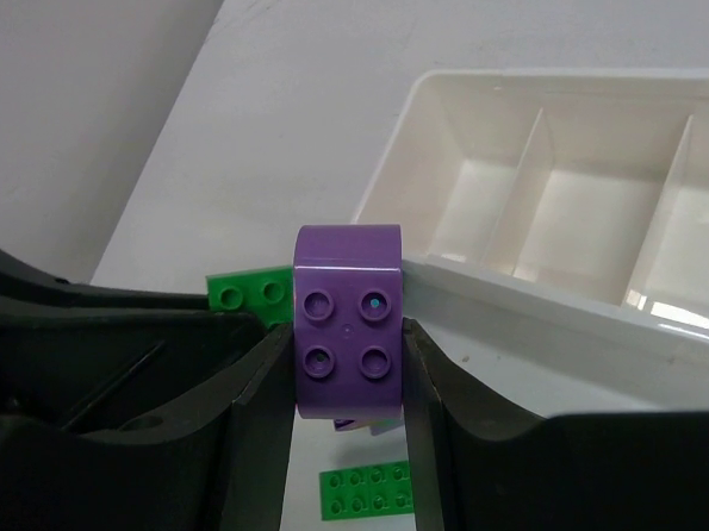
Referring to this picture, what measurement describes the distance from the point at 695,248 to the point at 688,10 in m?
0.199

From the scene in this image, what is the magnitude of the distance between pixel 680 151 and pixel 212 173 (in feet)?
1.589

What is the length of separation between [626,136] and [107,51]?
692 millimetres

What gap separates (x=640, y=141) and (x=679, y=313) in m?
0.113

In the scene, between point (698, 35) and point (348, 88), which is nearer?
point (698, 35)

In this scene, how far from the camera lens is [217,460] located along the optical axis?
0.069 m

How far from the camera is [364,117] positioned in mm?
487

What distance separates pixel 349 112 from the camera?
0.500m

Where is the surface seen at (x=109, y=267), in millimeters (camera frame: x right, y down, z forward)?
(-321, 2, 621)

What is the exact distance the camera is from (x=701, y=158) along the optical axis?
288 millimetres

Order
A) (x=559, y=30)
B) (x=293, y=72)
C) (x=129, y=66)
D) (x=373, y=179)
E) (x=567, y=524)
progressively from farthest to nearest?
(x=129, y=66) → (x=293, y=72) → (x=559, y=30) → (x=373, y=179) → (x=567, y=524)

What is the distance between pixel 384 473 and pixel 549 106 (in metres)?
0.265

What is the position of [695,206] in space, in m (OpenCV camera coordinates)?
(0.224, -0.039, 0.301)

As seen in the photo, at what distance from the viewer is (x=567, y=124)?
1.031ft

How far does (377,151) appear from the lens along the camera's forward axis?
1.512 feet

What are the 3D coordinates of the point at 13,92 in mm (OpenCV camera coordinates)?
(-429, -218, 600)

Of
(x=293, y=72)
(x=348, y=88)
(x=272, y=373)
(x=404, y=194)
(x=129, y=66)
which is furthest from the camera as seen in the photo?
(x=129, y=66)

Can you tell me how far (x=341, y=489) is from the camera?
0.316 m

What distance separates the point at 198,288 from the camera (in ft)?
1.699

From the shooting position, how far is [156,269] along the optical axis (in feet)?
1.865

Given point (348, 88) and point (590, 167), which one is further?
point (348, 88)

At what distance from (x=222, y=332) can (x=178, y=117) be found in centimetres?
58.9

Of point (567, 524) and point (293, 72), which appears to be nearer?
point (567, 524)
